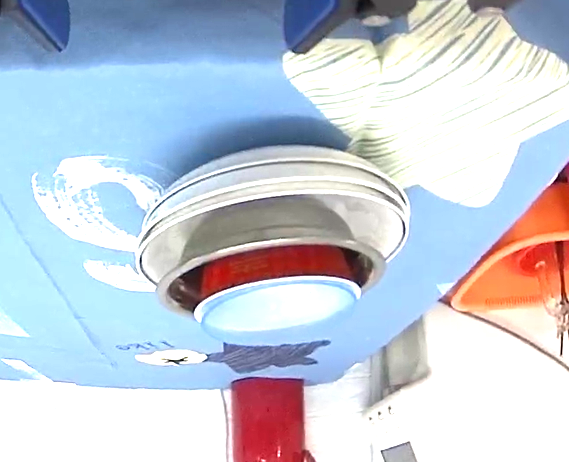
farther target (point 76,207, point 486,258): point 486,258
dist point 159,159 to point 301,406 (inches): 29.0
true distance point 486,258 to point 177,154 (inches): 22.0
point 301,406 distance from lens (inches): 37.0
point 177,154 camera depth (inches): 12.3
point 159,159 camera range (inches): 12.4
